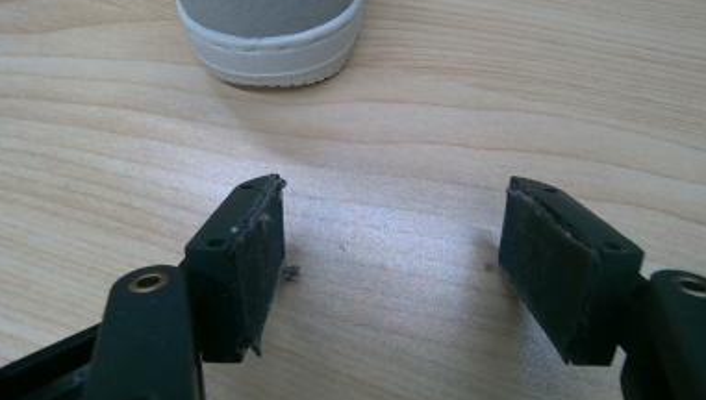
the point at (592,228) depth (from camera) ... 7 centimeters.
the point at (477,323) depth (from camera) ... 10 centimeters.
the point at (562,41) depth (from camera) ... 14 centimeters.
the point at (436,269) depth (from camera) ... 10 centimeters.
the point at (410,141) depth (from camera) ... 12 centimeters.
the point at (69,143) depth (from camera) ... 12 centimeters.
